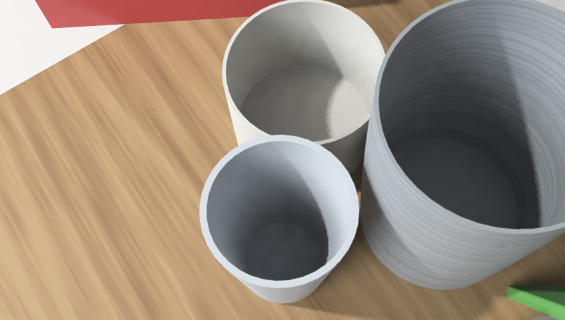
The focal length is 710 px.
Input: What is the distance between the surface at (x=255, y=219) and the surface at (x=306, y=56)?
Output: 10.6 cm
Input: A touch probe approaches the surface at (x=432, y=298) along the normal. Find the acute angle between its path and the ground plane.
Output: 90°
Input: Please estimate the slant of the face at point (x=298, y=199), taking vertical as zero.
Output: 6°
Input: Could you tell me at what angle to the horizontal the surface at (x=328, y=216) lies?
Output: 84°
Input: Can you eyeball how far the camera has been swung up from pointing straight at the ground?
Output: 21°
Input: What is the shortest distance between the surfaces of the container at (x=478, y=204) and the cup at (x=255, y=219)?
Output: 0.9 cm
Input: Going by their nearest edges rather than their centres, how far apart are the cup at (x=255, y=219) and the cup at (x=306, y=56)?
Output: 0.8 cm
